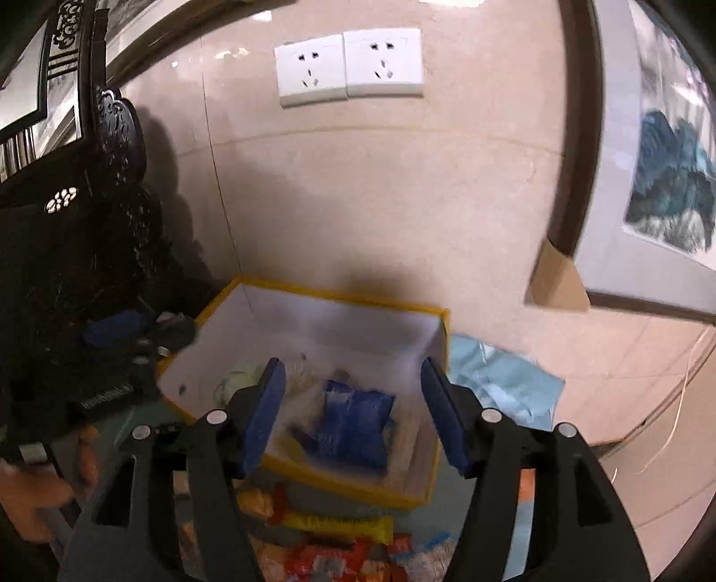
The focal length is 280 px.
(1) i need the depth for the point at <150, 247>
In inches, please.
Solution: 14.6
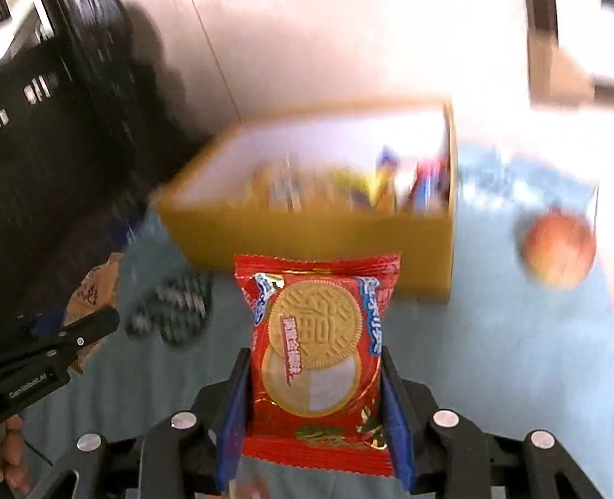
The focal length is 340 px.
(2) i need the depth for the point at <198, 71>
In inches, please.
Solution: 19.7
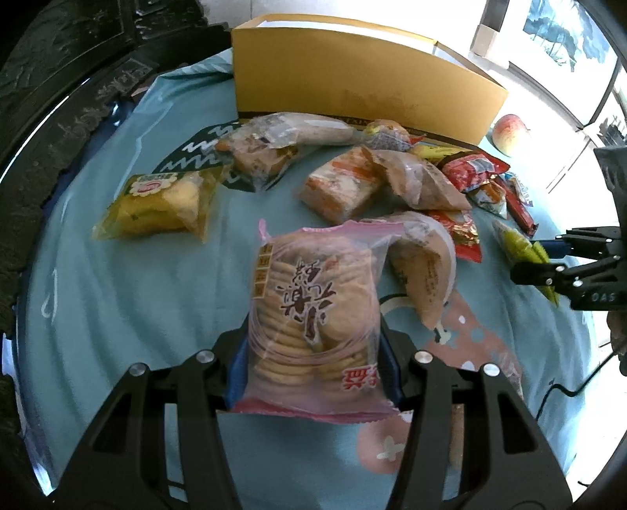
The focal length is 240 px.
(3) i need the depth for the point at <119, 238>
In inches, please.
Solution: 6.5
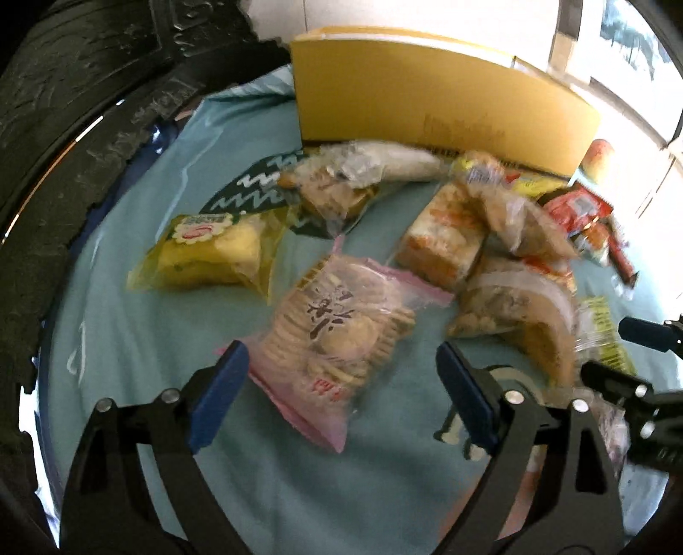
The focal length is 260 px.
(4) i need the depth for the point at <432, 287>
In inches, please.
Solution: 6.2
